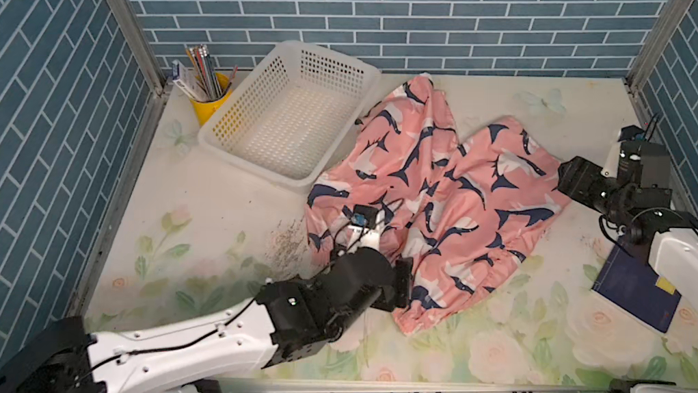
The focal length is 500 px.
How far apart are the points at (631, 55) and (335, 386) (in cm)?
99.5
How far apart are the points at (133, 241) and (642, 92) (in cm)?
121.4
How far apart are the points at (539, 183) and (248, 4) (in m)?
0.726
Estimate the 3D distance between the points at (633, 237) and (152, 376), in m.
0.565
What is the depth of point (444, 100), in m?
1.159
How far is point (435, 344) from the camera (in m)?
0.845
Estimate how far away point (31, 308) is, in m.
0.820
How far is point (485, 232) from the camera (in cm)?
94.1
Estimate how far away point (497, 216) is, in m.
0.969
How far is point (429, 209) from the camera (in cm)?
98.4
